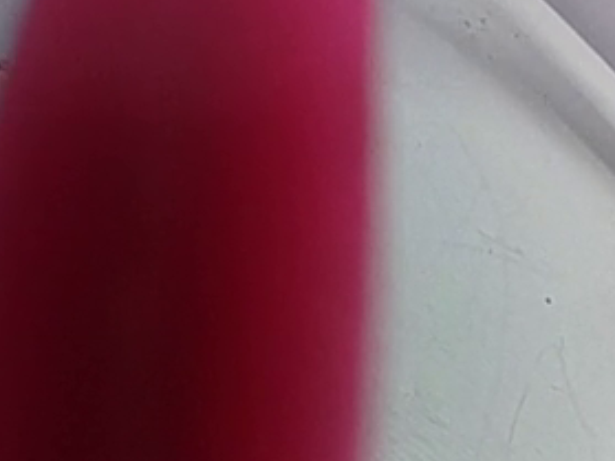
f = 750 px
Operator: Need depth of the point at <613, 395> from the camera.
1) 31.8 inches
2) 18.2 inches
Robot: 2)
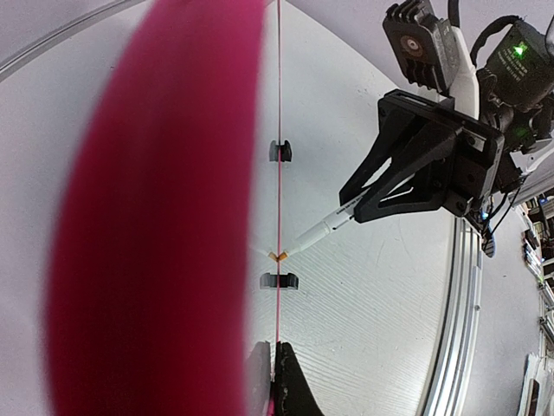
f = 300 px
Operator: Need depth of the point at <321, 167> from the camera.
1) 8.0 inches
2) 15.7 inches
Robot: 2)
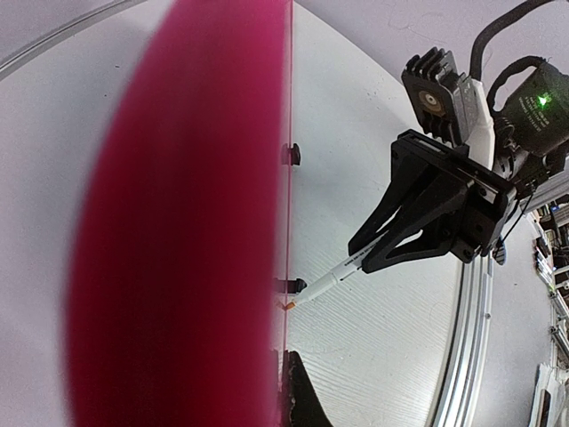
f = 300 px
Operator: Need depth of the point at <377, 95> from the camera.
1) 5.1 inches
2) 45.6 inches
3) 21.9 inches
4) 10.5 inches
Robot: 3)
